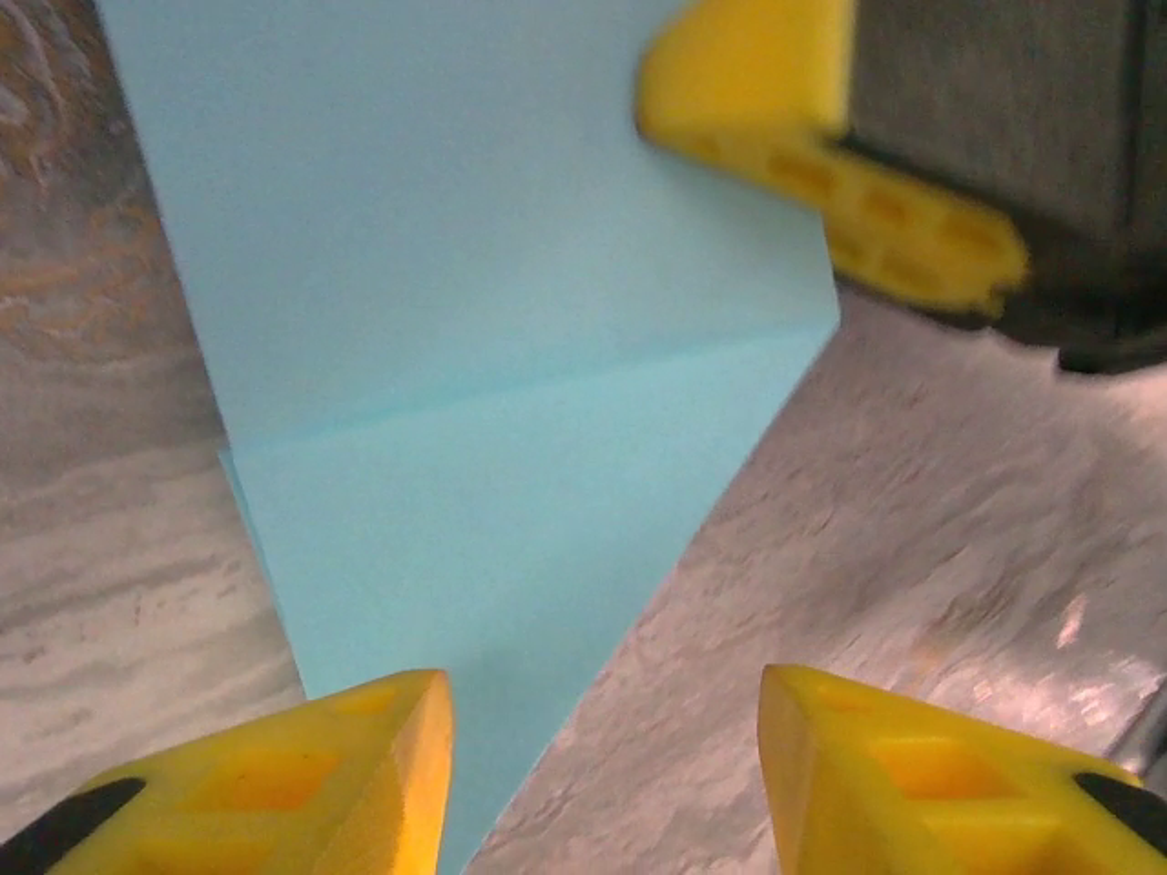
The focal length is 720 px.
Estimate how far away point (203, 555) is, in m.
0.12
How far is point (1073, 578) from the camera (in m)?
0.23
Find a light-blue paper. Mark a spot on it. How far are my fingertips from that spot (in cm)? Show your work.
Where the fingertips would meet: at (602, 707), depth ≈ 9.3 cm
Light-blue paper: at (458, 274), depth ≈ 11.1 cm
Ahead = object depth - fingertip depth = 11.1 - 9.3 = 1.8 cm
Right of the fingertips ≈ -2.2 cm
Down from the fingertips ≈ -6.0 cm
Total distance = √(ahead² + right² + down²) = √(1.8² + (-2.2)² + (-6.0)²) = 6.6 cm
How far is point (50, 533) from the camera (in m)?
0.11
